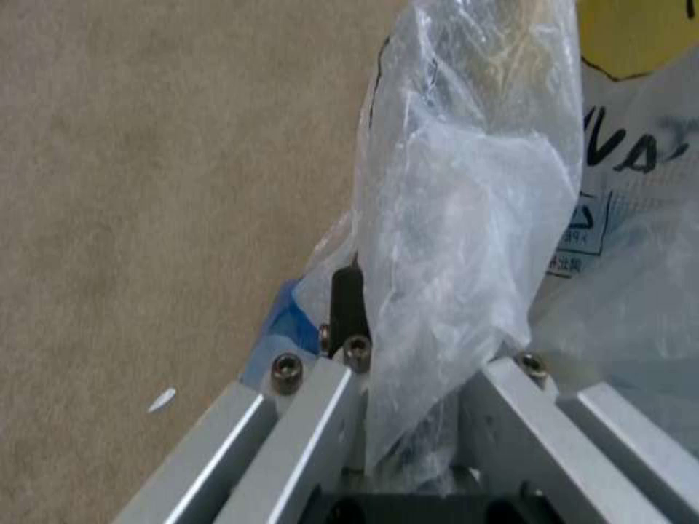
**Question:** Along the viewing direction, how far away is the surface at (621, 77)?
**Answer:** 15.3 cm

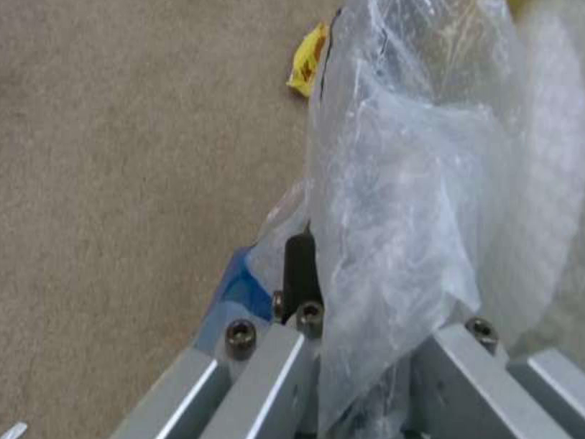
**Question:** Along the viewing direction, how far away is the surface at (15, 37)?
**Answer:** 40.7 cm

